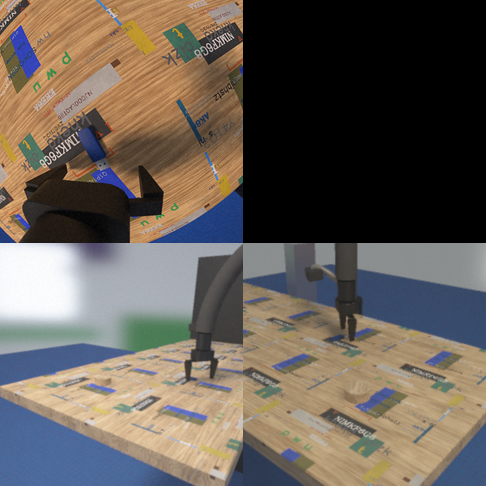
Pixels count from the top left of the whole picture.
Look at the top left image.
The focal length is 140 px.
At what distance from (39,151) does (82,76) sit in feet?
0.34

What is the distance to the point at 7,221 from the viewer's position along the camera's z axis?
18.4 cm

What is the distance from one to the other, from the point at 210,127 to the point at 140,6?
0.529 feet

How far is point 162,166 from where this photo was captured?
14.5 centimetres

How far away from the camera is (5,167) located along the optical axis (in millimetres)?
159

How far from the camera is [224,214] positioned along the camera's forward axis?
3.689 ft

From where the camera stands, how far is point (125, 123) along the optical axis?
140mm

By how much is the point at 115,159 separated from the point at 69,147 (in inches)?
2.09

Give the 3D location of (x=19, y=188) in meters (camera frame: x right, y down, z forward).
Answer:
(-0.163, 0.104, 0.162)

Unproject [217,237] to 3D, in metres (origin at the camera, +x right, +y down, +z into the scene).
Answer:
(1.386, 1.740, 1.195)

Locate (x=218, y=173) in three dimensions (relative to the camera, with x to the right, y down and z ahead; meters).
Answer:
(0.127, 0.070, 0.143)

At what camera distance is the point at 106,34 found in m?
0.13

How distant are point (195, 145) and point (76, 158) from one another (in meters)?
0.13

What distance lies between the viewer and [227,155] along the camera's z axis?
139 millimetres

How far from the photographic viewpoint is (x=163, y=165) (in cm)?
14.5

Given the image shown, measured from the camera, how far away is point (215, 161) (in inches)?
5.56
